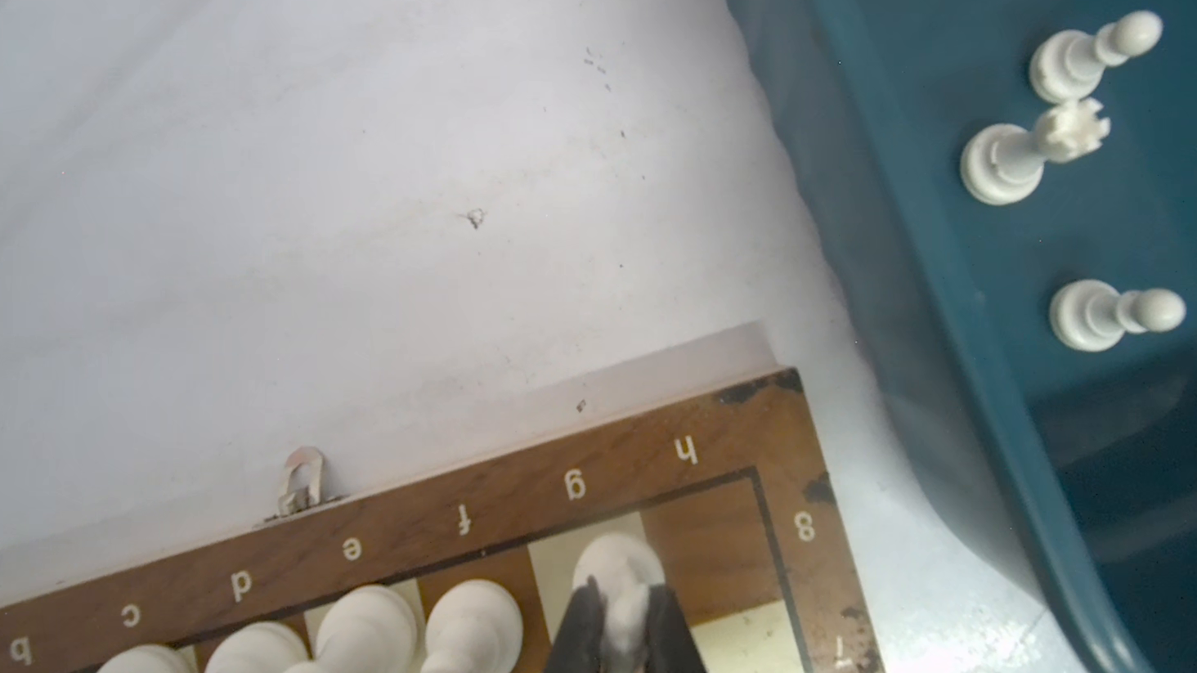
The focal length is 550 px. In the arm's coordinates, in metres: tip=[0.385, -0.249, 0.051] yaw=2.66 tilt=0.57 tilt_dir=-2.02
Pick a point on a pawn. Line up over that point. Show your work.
Pawn: pixel (1097, 316)
Spot straight below the gripper: (619, 626)
Gap right in the picture ≈ 0.110 m
Gap up in the picture ≈ 0.052 m
Picture right, in the arm's axes = (cos(yaw), sin(yaw)) = (cos(2.66), sin(2.66)) = (-0.886, 0.463)
Picture up, in the arm's axes = (-sin(yaw), cos(yaw)) = (-0.463, -0.886)
Move = gap right × picture right + gap up × picture up = 0.110 × (-0.886, 0.463) + 0.052 × (-0.463, -0.886) = (-0.122, 0.005) m
New position = tip + move = (0.385, -0.249) + (-0.122, 0.005) = (0.263, -0.244) m
Distance to move = √((-0.122)² + 0.005²) = 0.122 m
Lined up before the move (within 0.02 m)? 0.122 ≥ 0.02, so no
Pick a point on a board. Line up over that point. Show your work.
Board: pixel (705, 476)
Spot straight below the gripper: (619, 626)
Gap right in the picture ≈ 0.018 m
Gap up in the picture ≈ 0.020 m
Picture right, in the arm's axes = (cos(yaw), sin(yaw)) = (cos(2.66), sin(2.66)) = (-0.886, 0.463)
Picture up, in the arm's axes = (-sin(yaw), cos(yaw)) = (-0.463, -0.886)
Move = gap right × picture right + gap up × picture up = 0.018 × (-0.886, 0.463) + 0.020 × (-0.463, -0.886) = (-0.025, -0.009) m
New position = tip + move = (0.385, -0.249) + (-0.025, -0.009) = (0.360, -0.258) m
Distance to move = √((-0.025)² + (-0.009)²) = 0.027 m
Lined up before the move (within 0.02 m)? 0.027 ≥ 0.02, so no
